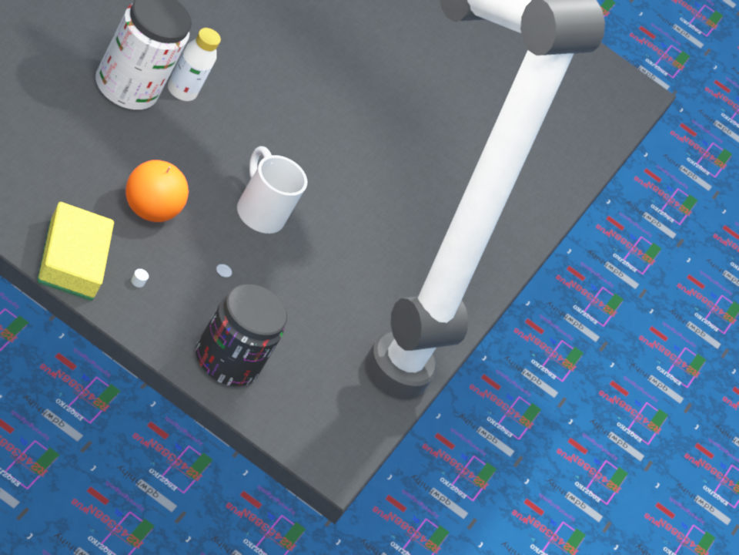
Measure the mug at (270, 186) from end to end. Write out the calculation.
Physical span ≈ 10.0 cm
Edge pixels: (250, 227), (285, 158)
Apparent span = √((285 - 250)² + (227 - 158)²) = 77 px
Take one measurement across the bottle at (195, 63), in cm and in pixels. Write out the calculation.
Physical span ≈ 4.3 cm
Edge pixels: (181, 56), (210, 71)
Apparent span = √((210 - 181)² + (71 - 56)²) = 33 px
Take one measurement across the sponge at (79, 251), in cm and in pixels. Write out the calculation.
Physical span ≈ 7.8 cm
Edge pixels: (44, 244), (106, 258)
Apparent span = √((106 - 44)² + (258 - 244)²) = 64 px
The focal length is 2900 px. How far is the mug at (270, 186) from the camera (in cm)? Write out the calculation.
Distance = focal length × physical span / apparent span = 2900 × 10.0 / 77 = 376.6 cm
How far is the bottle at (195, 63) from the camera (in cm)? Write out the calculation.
Distance = focal length × physical span / apparent span = 2900 × 4.3 / 33 = 377.9 cm
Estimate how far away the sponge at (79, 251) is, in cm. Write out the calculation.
Distance = focal length × physical span / apparent span = 2900 × 7.8 / 64 = 353.4 cm
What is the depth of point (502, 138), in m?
3.443
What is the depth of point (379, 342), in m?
3.687
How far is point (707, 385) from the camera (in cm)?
533.5
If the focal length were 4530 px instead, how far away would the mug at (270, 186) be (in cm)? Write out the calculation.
Distance = focal length × physical span / apparent span = 4530 × 10.0 / 77 = 588.3 cm
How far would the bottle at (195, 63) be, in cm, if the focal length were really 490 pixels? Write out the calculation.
Distance = focal length × physical span / apparent span = 490 × 4.3 / 33 = 63.8 cm
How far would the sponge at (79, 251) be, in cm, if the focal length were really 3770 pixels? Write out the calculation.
Distance = focal length × physical span / apparent span = 3770 × 7.8 / 64 = 459.5 cm
